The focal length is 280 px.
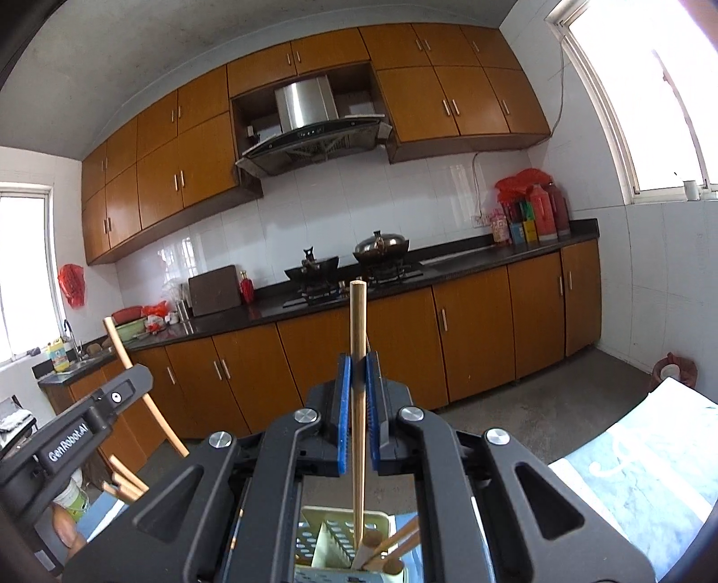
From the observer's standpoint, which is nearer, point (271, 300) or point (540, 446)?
point (540, 446)

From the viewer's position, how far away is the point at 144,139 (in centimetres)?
127.1

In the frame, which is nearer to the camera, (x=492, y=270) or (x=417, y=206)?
(x=492, y=270)

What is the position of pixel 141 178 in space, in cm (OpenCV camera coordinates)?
(-145.6, -75.5, 131.6)

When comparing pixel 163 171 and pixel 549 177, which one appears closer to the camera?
pixel 163 171

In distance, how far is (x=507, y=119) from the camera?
127.6cm

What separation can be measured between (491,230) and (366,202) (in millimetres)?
867

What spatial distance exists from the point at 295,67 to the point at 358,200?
0.972 m

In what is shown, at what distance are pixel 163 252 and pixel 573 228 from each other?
9.716 ft

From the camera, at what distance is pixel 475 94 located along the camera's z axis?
1.254m

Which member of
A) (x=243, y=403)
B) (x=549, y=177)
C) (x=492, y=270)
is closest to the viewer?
(x=492, y=270)

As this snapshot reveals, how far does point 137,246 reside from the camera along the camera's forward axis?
1630mm

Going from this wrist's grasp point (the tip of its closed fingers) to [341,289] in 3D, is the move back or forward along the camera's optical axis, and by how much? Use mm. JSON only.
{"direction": "forward", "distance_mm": 1234}

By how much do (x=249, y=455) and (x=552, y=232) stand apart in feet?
5.911

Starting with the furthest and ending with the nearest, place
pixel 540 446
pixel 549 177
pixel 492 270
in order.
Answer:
1. pixel 549 177
2. pixel 492 270
3. pixel 540 446

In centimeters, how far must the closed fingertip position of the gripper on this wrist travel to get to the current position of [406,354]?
120.0

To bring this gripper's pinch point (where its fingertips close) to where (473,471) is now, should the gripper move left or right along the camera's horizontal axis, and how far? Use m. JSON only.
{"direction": "right", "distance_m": 0.032}

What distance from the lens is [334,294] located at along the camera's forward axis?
52.10 inches

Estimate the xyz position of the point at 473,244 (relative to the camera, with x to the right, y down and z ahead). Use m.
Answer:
(0.761, -0.314, 1.722)

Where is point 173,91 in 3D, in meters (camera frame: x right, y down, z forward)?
(-1.291, -1.394, 1.219)

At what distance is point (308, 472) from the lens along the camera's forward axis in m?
0.066

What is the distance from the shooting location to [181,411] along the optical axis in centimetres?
134.8

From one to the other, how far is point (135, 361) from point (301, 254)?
4.390 ft

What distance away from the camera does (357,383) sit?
0.117 meters

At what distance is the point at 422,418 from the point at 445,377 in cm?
135.6

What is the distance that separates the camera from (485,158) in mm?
1654

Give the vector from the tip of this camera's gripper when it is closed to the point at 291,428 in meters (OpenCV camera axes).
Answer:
(-0.021, 0.003, -0.058)
